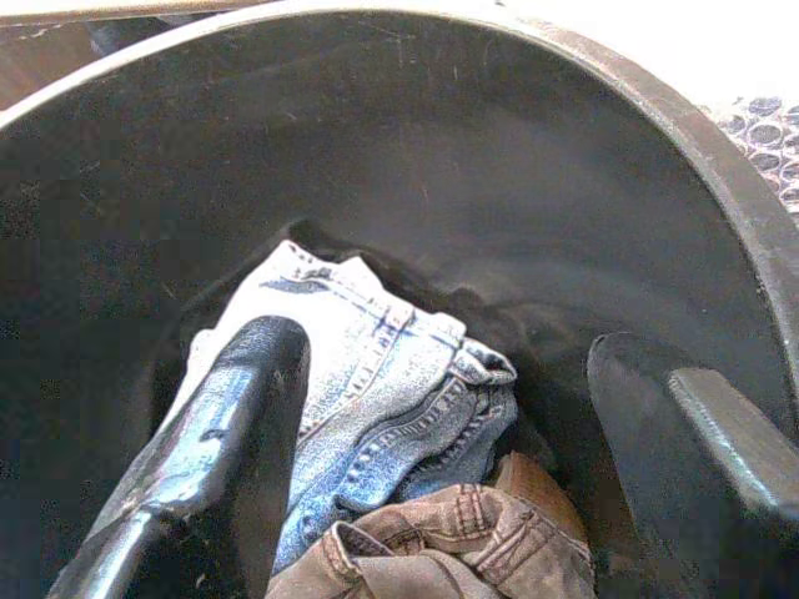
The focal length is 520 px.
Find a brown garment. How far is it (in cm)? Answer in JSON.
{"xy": [462, 542], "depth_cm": 23.1}
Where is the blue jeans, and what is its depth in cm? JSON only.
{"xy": [408, 404], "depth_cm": 30.9}
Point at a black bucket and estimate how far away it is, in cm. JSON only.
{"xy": [483, 194], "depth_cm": 25.2}
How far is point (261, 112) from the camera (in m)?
0.244
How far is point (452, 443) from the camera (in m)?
0.308
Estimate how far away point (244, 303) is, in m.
0.324
